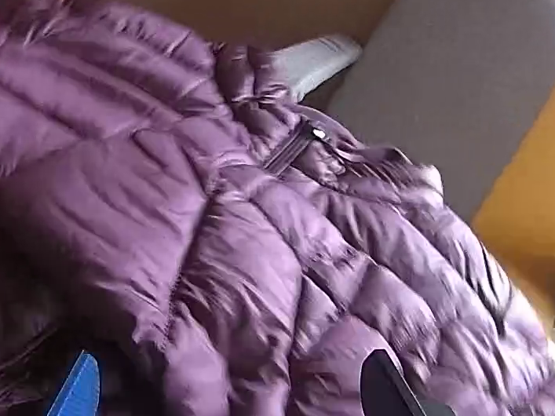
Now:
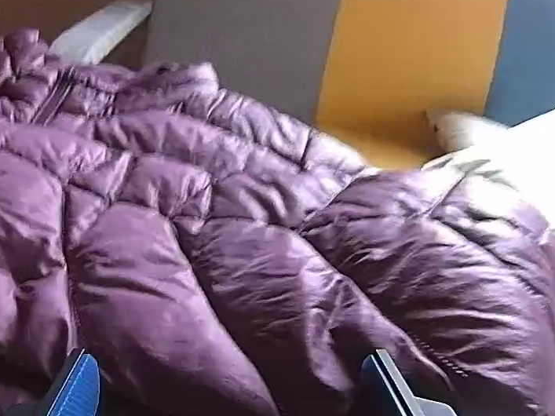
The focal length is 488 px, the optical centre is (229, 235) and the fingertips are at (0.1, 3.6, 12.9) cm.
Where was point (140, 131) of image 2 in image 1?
[373, 228]
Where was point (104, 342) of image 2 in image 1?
out of view
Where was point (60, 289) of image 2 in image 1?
[278, 402]
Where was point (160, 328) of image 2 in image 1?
out of view
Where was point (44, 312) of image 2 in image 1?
out of view
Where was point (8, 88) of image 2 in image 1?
[246, 113]
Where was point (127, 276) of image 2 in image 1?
[352, 414]
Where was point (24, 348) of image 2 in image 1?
out of view
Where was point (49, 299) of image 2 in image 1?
[265, 410]
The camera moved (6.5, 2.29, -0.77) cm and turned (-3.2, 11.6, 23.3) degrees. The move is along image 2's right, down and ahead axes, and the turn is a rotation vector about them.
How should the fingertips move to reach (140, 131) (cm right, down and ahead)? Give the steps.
Same point in image 1: (373, 228)
Lens distortion: small
Corrected for the turn = (373, 228) rotated by (3.2, -11.6, -23.3) degrees = (254, 167)
Parallax in x = 254 − 140 = 114 px
Pixels from centre = 254 − 229 = 25 px
Depth = (focal length × move right − pixels from centre × move ahead) ÷ parallax = (488 × 6.5 − 25 × (-0.77)) ÷ 114 = (3172 − (-19.25)) ÷ 114 = 3191.25 ÷ 114 = 28.0 cm
Right of the camera ≈ -5.3 cm
Down from the camera ≈ -6.2 cm
From the fingertips = (right, down, depth) − fingertips = (-5.3, -6.2, 28.0) − (0.1, 3.6, 12.9) = (-5.4, -9.8, 15.1) cm
Between the fingers? no
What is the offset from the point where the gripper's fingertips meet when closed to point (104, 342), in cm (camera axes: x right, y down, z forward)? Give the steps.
Same point in image 1: out of view, so can't triangulate
Estimated depth ≈ 14.7 cm
Right of the camera ≈ -3.9 cm
Down from the camera ≈ 3.3 cm
From the fingertips = (right, down, depth) − fingertips = (-3.9, 3.3, 14.7) − (0.1, 3.6, 12.9) = (-4.0, -0.3, 1.8) cm
Between the fingers? no
